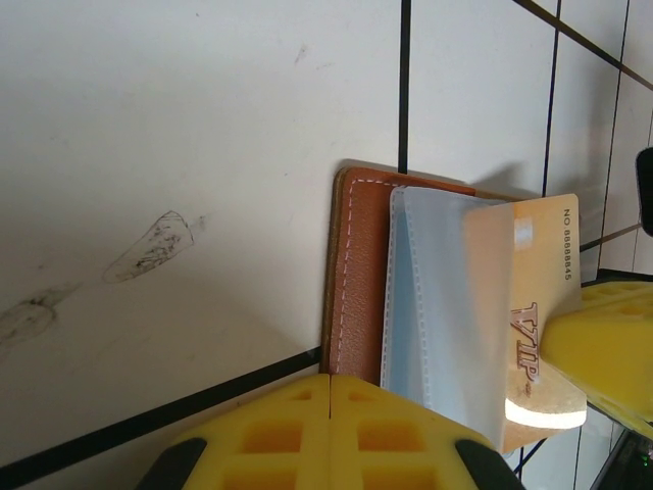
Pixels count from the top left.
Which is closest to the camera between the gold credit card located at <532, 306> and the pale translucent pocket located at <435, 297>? The pale translucent pocket.
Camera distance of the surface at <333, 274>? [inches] About 3.6in.
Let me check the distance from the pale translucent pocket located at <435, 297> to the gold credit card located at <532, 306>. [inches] About 2.2in.
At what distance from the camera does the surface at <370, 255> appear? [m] About 0.095m.
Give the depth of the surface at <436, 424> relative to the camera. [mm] About 68mm.
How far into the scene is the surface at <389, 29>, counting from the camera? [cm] About 9.6cm.
